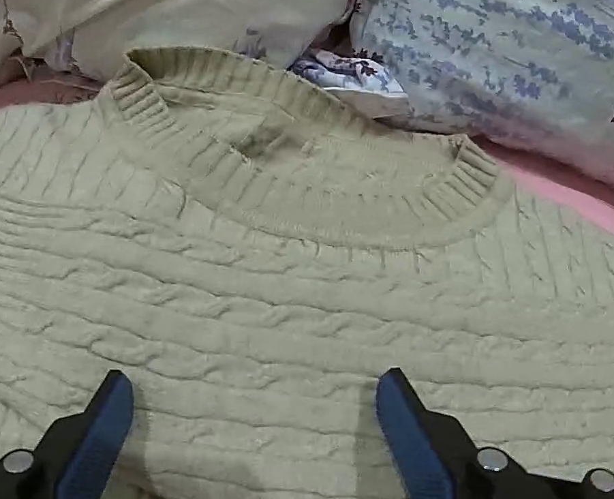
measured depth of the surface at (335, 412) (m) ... 0.125
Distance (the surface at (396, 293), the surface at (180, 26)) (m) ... 0.162
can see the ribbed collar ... yes
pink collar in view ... no
